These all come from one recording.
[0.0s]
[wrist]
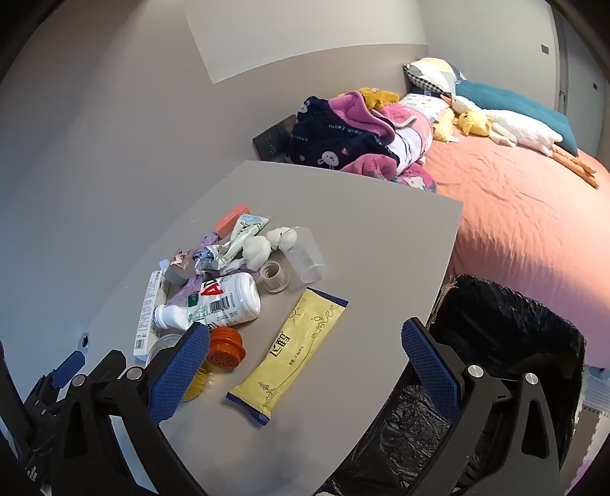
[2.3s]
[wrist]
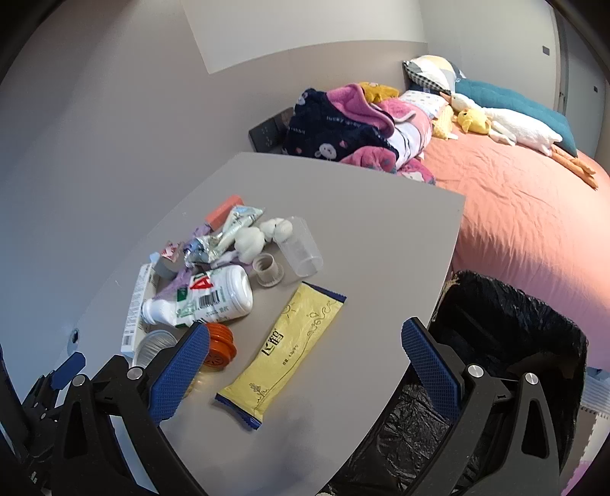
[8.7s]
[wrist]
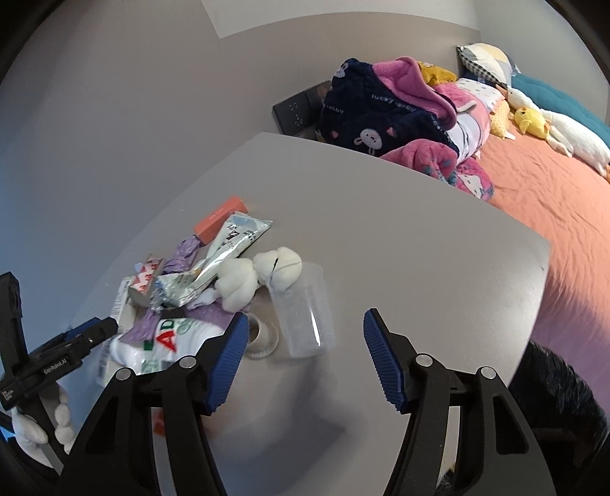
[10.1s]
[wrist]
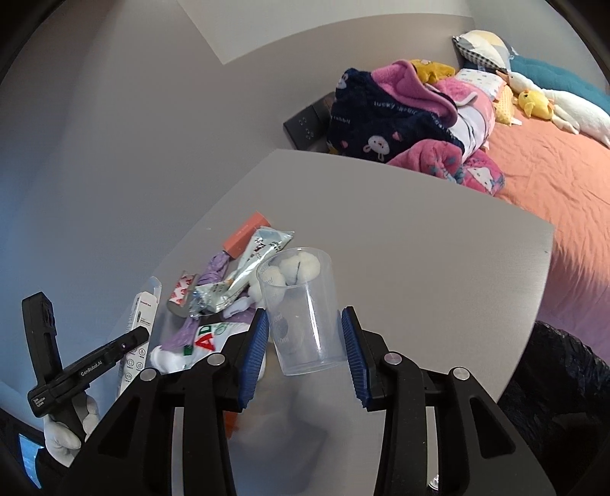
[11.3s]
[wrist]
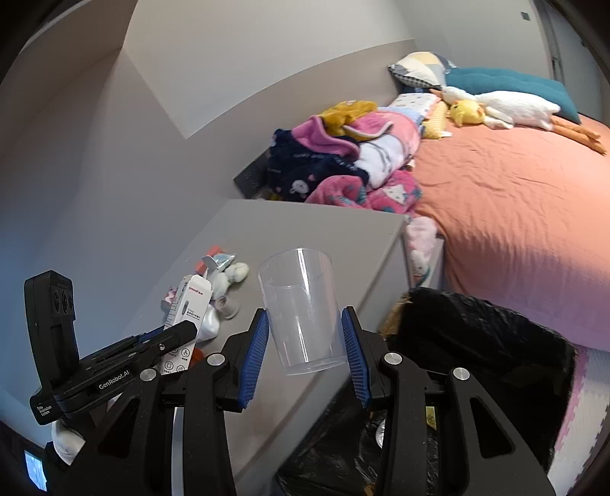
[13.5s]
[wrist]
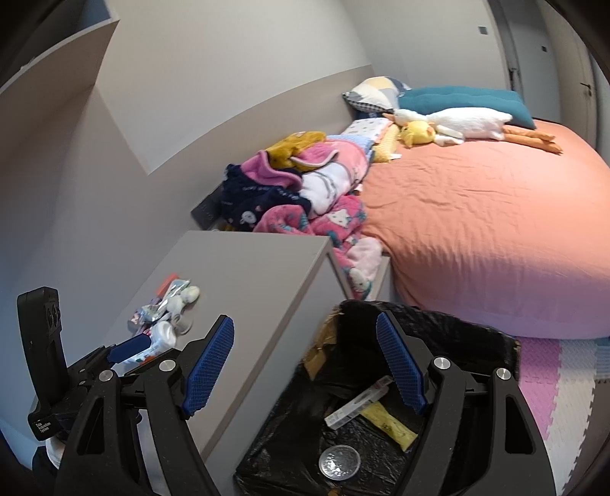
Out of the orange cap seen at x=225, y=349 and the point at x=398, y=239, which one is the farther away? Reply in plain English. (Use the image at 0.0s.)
The farther one is the point at x=398, y=239.

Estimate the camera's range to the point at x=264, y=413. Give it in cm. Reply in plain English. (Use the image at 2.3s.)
It's 17.2 cm away.

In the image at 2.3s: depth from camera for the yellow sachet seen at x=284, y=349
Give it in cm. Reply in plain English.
The depth is 18.9 cm.

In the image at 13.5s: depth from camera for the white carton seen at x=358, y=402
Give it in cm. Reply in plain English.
40.7 cm.

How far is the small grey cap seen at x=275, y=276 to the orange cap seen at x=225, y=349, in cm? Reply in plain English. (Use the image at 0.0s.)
About 9.7 cm.

